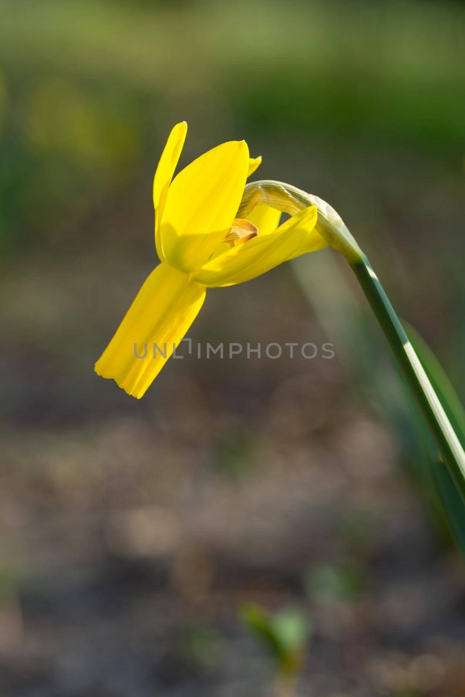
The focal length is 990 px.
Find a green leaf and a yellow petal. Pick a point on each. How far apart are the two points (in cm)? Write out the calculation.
Green leaf: pixel (279, 634), depth ≈ 24.7 cm
Yellow petal: pixel (167, 176), depth ≈ 18.6 cm
Gap in the image plane ≈ 10.7 cm
Depth gap = 24.7 - 18.6 = 6.1 cm
Total distance = √(gap in the image plane² + depth gap²) = √(10.7² + 6.1²) = 12.3 cm
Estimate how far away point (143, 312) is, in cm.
18.8
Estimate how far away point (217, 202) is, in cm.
18.1
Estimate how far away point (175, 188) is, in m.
0.183
